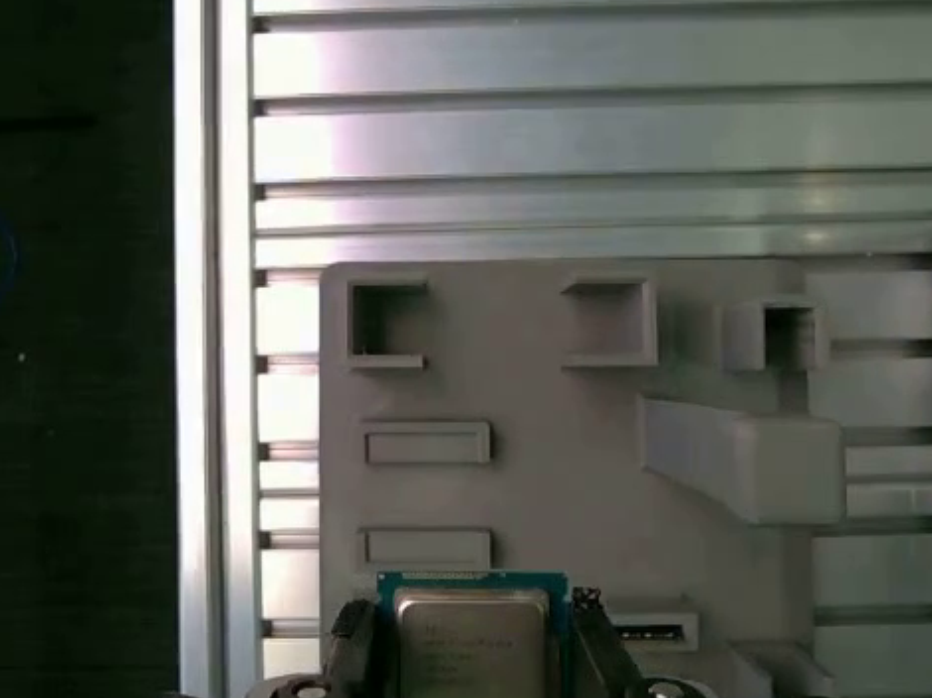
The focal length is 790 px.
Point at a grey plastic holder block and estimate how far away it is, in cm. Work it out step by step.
Position in the image: (393, 443)
Opposite edges: (363, 443), (490, 441)
Apparent size = sqrt((490 - 363)^2 + (443 - 441)^2) = 127 px
Physical size ≈ 5.5 cm
Depth = focal length * physical size / apparent size = 790 * 5.5 / 127 = 34.2 cm
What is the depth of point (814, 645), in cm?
34.8
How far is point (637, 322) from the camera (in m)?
0.321
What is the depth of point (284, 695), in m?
0.105
